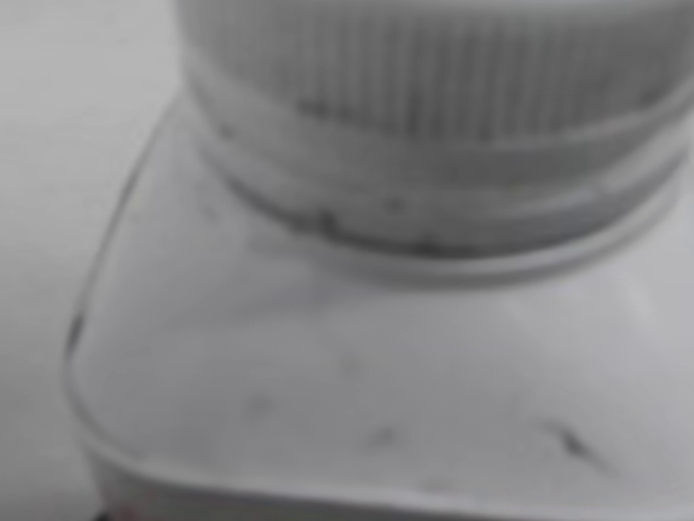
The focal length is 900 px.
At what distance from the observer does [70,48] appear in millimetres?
217

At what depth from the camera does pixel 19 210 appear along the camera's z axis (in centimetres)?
17.8

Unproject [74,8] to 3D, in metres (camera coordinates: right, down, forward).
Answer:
(-0.069, -0.064, 0.229)

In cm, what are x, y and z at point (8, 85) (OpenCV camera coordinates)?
(-7.5, -3.9, 20.3)

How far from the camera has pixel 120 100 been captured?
0.207m

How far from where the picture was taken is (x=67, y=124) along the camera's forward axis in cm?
19.8

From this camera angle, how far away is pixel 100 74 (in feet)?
0.697

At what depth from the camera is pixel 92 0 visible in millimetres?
232

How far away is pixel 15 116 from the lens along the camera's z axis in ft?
0.646

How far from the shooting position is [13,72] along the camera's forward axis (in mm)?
207

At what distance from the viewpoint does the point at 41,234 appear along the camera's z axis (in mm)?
175
